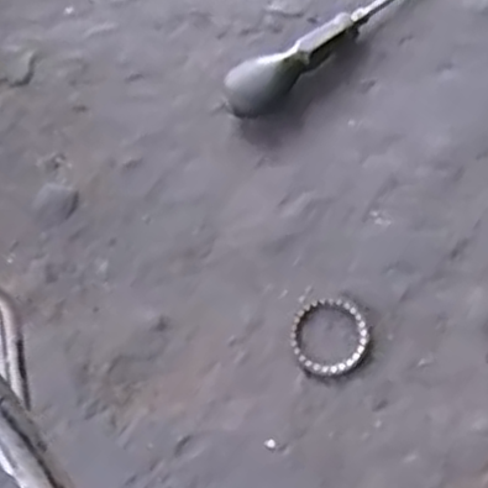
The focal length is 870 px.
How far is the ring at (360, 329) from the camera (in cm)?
54.2
